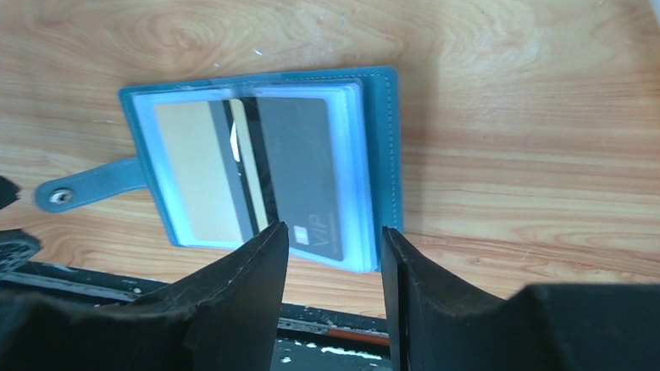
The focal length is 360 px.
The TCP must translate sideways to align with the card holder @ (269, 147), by 3 centimeters left.
